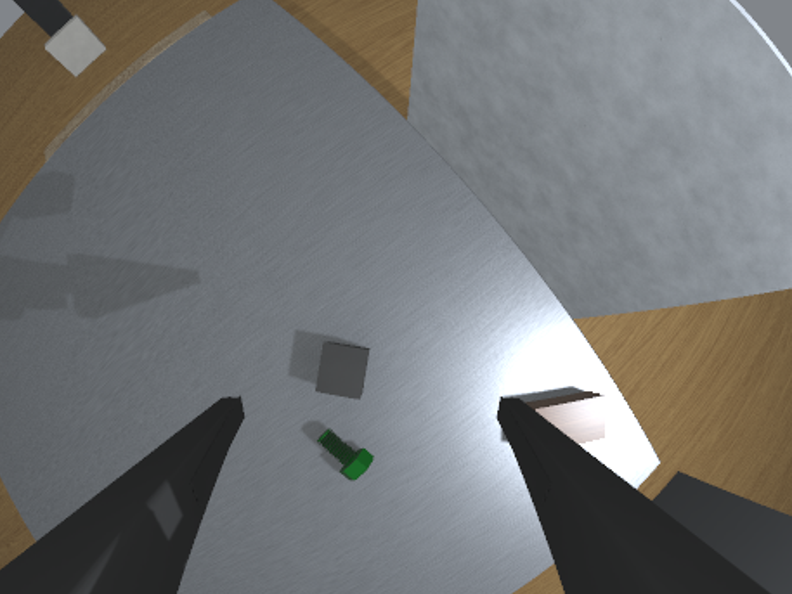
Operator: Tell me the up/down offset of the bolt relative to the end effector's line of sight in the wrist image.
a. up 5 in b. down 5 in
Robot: b
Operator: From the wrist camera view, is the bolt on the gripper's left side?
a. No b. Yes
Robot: b
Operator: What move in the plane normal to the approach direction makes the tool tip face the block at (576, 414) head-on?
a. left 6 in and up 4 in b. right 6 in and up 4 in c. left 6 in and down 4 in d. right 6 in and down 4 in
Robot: d
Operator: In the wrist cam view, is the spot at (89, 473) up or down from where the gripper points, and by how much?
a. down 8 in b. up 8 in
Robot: a
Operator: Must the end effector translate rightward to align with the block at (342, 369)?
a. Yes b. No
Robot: b
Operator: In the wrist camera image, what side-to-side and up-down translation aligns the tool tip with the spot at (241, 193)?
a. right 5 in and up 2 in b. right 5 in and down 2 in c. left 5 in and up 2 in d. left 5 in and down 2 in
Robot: c
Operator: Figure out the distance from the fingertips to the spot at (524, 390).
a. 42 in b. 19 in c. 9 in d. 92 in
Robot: c
